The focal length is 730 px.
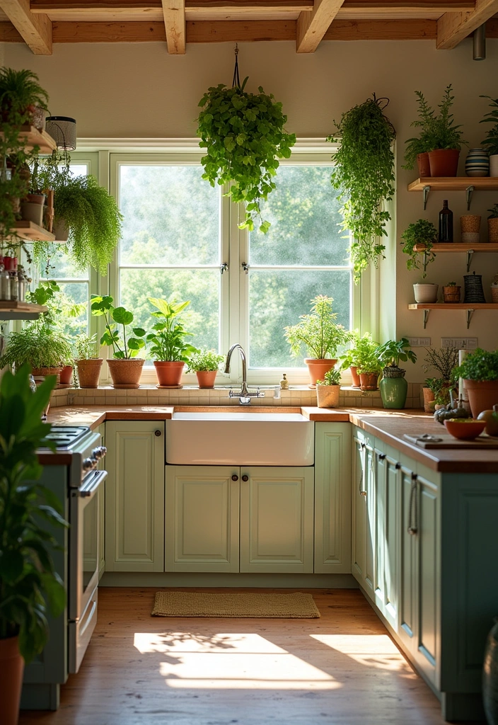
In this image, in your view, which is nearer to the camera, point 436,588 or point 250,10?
point 436,588

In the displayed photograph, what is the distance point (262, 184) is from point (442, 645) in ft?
8.91

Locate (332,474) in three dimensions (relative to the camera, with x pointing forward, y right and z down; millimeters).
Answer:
(3885, 445, 600)

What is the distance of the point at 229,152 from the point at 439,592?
2.69m

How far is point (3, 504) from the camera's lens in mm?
2193

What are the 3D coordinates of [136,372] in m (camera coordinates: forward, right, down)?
(4.34, -0.67, 0.06)

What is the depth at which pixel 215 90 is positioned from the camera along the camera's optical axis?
13.5 ft

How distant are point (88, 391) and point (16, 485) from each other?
2.08 m

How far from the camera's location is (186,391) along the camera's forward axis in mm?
4316

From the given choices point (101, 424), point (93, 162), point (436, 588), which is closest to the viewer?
point (436, 588)

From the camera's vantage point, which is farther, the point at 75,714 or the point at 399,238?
the point at 399,238

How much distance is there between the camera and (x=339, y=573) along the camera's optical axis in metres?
3.93

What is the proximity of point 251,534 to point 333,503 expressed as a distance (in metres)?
0.47

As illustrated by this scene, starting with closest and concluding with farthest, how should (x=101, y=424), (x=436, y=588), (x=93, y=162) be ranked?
1. (x=436, y=588)
2. (x=101, y=424)
3. (x=93, y=162)

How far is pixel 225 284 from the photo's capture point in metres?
4.55

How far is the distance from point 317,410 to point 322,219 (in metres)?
1.27

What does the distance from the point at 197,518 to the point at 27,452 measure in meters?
1.82

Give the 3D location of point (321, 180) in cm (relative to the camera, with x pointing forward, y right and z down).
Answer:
(455, 45, -114)

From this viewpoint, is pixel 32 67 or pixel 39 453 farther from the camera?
pixel 32 67

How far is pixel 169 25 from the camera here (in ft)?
12.9

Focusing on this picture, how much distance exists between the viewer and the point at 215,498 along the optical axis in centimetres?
386

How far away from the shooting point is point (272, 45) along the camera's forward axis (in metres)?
4.30

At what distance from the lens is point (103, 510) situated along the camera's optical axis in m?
3.85
